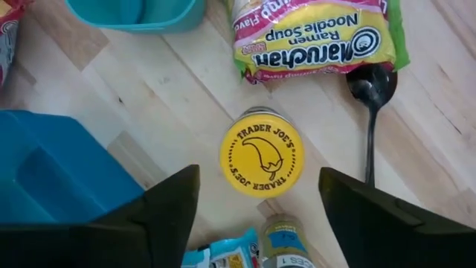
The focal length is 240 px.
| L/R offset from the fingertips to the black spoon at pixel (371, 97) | right by 106 mm |
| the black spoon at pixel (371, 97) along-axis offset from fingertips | 114 mm |
